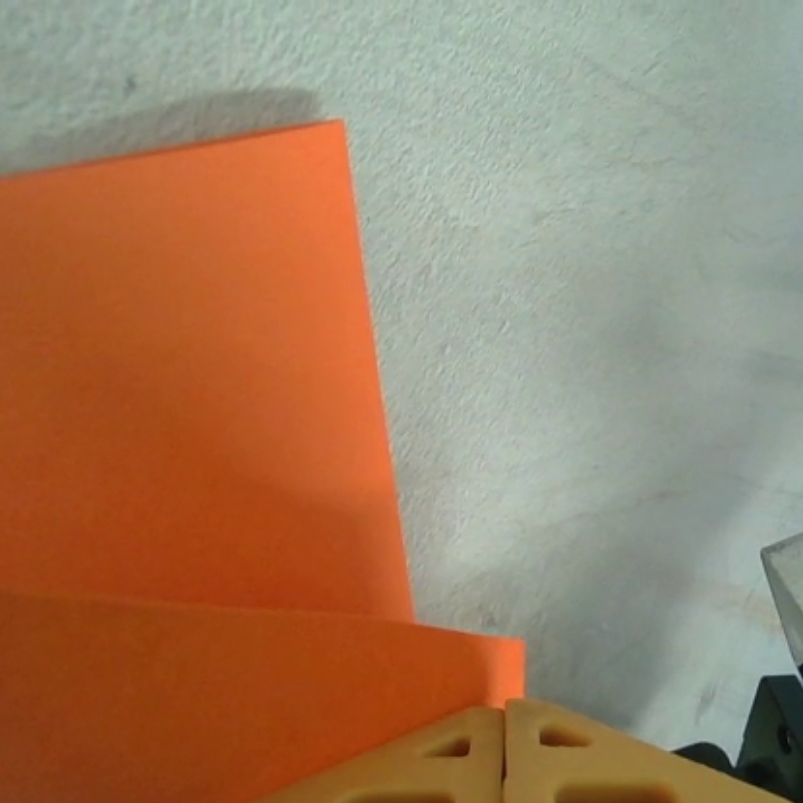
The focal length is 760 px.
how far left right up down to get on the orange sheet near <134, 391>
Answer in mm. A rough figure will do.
left: 35 mm / up: 46 mm
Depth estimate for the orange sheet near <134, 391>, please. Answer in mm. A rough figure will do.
71 mm
